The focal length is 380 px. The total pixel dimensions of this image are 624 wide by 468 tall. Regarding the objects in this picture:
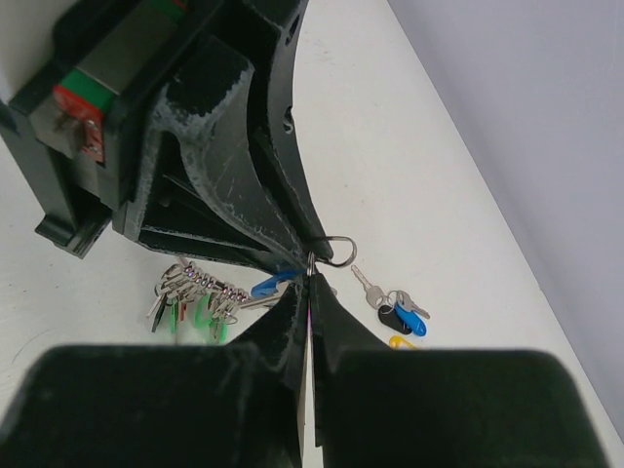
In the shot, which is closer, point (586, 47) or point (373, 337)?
point (373, 337)

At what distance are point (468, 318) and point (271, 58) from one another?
1.505 feet

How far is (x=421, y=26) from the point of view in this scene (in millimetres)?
669

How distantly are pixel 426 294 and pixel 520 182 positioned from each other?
0.983 ft

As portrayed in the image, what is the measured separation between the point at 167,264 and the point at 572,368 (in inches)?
23.30

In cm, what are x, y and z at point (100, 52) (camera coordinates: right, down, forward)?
(-3.6, -3.1, 6.3)

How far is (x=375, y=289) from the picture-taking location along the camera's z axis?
16.16 inches

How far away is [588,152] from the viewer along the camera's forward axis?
530mm

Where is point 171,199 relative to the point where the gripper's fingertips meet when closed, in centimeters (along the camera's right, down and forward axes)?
(-4.8, -3.0, -1.9)

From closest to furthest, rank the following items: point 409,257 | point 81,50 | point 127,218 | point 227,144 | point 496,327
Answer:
point 81,50, point 227,144, point 127,218, point 409,257, point 496,327

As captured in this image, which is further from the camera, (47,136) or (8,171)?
(8,171)

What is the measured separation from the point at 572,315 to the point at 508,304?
155mm

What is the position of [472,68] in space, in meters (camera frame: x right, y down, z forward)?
(0.263, -0.278, 0.622)

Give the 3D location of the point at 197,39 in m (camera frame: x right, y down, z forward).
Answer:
(-0.022, -0.038, 0.073)

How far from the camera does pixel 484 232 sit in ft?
1.859

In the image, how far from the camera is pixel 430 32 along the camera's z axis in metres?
0.660

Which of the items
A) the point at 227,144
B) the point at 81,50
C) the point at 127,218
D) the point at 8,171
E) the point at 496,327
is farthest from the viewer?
the point at 496,327

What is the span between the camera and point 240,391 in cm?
3.2

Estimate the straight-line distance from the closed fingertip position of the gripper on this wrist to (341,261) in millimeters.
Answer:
253

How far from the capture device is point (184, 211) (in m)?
0.135

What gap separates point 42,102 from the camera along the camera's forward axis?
0.063 metres

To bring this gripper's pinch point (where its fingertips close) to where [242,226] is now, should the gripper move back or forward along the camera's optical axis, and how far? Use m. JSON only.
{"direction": "back", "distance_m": 0.036}

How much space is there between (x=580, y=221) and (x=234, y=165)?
0.623 metres

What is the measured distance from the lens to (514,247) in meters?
0.597

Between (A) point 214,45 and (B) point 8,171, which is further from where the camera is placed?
(B) point 8,171

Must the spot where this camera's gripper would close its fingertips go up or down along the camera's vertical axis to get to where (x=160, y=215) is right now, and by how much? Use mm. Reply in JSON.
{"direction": "up", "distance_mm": 25}
